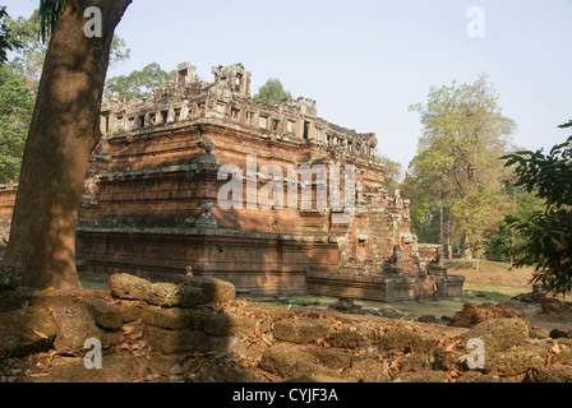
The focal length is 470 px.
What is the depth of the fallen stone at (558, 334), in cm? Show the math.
Edge pixels: (549, 333), (569, 333)
Physical span: about 28.4 cm
Apparent span = 569 - 549 = 20 px
Distance from the camera = focal length * physical span / apparent span = 470 * 28.4 / 20 = 667.4 cm
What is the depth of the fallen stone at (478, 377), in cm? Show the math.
Edge pixels: (456, 380), (500, 380)
Physical span: about 36.9 cm
Apparent span = 500 - 456 = 44 px
Distance from the camera = focal length * physical span / apparent span = 470 * 36.9 / 44 = 394.2 cm
